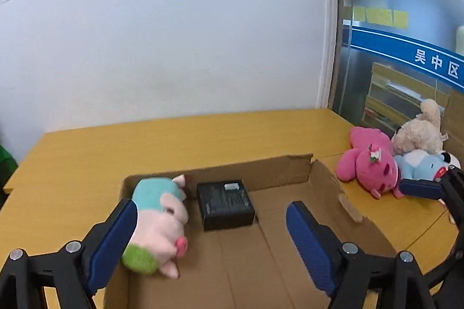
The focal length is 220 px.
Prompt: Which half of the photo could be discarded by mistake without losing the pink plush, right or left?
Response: Left.

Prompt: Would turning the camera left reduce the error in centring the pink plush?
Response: No.

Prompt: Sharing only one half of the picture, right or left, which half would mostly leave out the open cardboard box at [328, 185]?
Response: Left.

